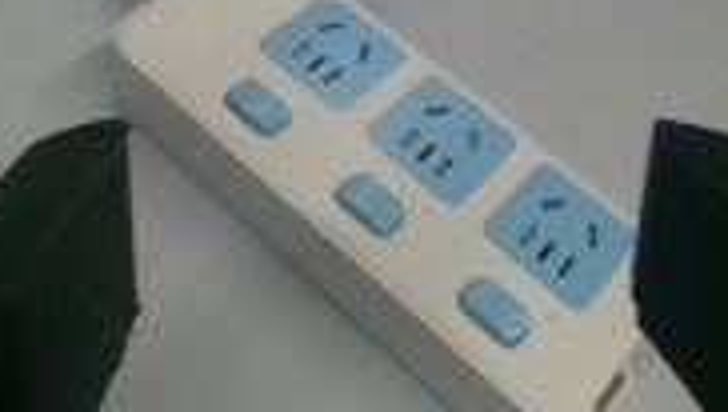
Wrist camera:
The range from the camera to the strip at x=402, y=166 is 242mm.
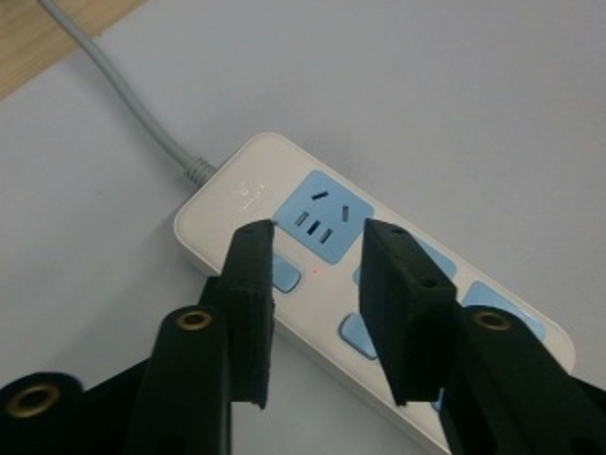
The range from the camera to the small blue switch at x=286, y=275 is 168mm.
